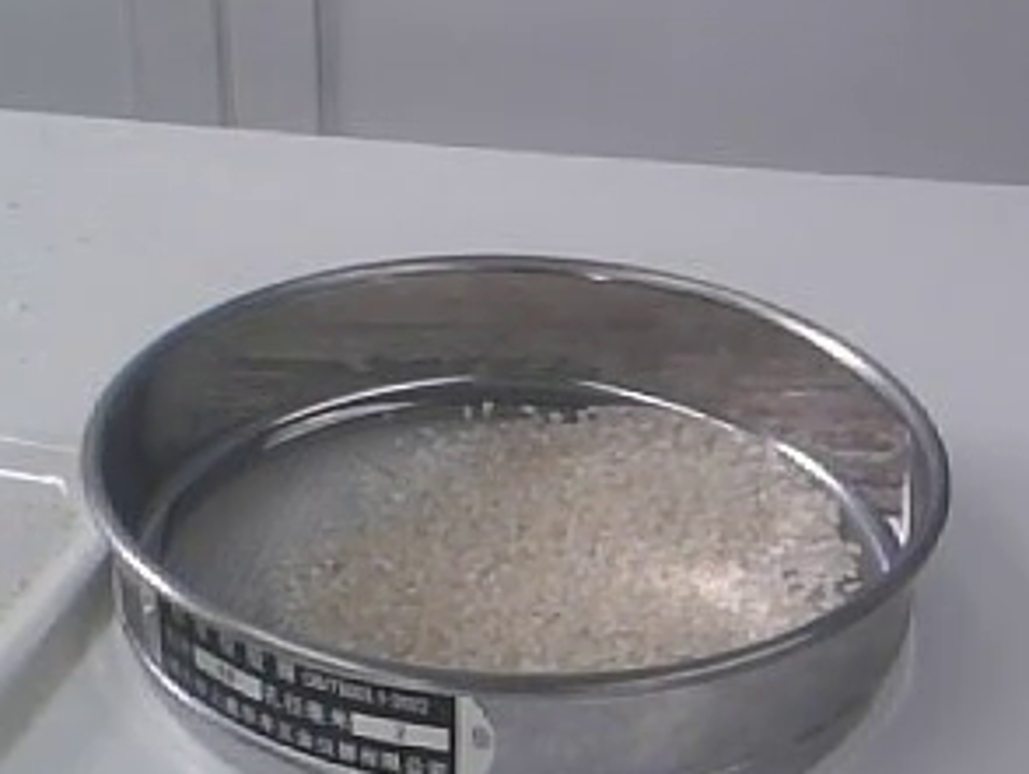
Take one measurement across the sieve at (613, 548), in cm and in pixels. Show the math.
Physical size ≈ 17.8 cm
Endpoints: (110, 548), (932, 548)
Size in pixels = 932 - 110 = 822 px
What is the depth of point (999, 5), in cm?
101.5
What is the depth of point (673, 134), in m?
1.07
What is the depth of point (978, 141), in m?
1.06
